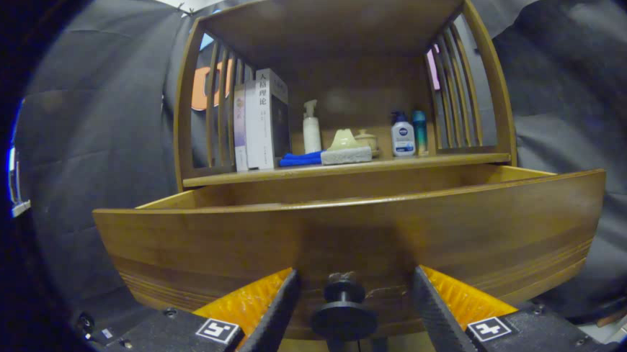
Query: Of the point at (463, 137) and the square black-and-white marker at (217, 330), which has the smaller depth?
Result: The square black-and-white marker at (217, 330), by the look of it.
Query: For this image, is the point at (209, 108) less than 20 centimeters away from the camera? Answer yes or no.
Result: no
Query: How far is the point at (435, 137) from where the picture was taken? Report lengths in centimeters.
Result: Around 58.8 centimeters.
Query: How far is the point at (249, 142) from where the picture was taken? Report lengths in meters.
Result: I'd say 0.523 meters.
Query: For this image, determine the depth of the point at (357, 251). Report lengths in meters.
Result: About 0.128 meters from the camera.
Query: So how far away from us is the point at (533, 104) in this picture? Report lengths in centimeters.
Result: That's 54.4 centimeters.
